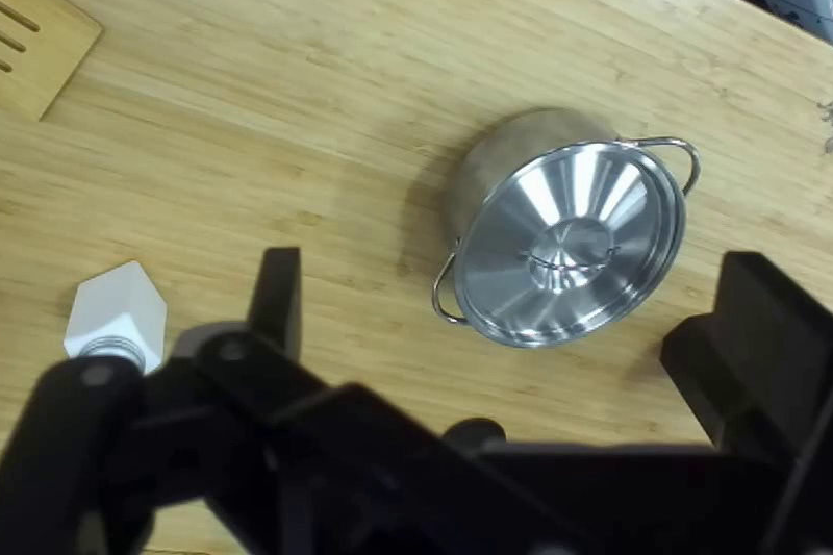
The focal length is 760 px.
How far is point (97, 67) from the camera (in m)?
0.355
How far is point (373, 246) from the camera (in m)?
0.433
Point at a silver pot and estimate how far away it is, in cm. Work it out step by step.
Location: (563, 199)
Edges: (529, 346), (590, 119)
Span in the image = √((590 - 529)² + (346 - 119)²) = 235 px
True span ≈ 12.5 cm
Distance from the camera = focal length · true span / span in the image = 760 · 12.5 / 235 = 40.4 cm
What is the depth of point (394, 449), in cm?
8.7
